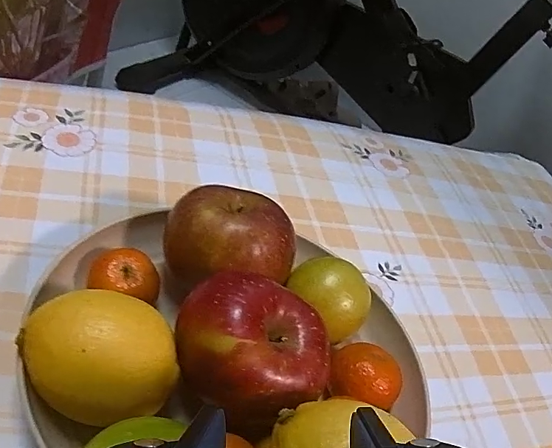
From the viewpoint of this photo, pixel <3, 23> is 711 mm away.
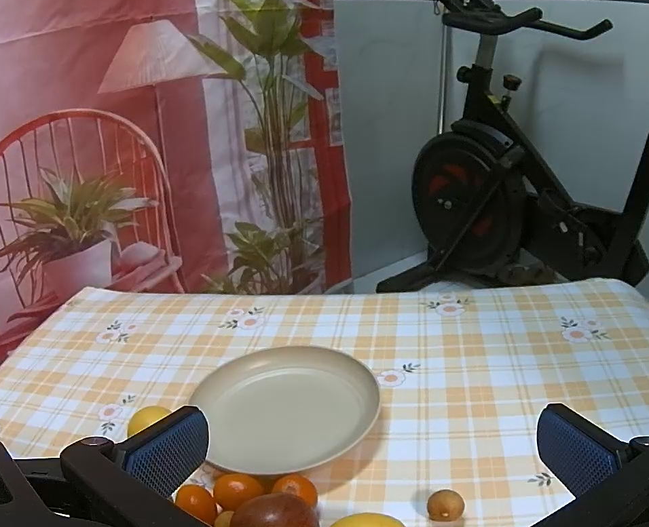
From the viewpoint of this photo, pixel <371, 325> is 639 mm away.
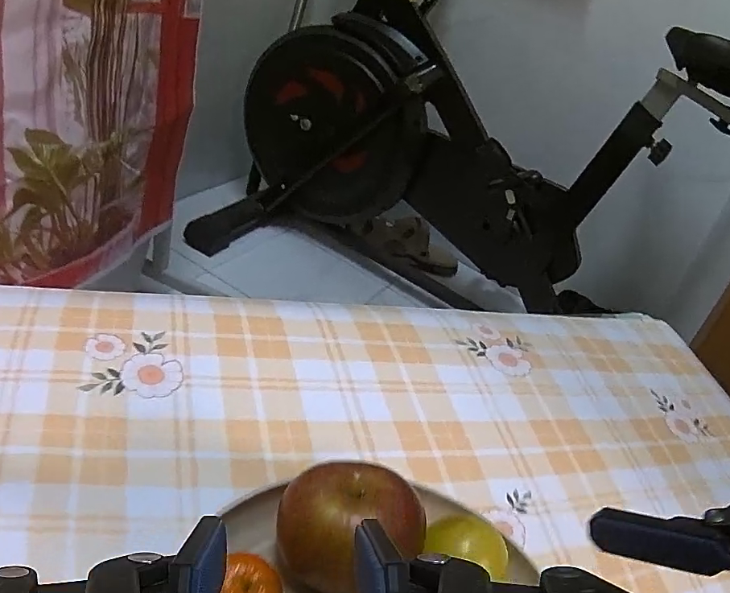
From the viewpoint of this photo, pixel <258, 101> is 1396 mm away.
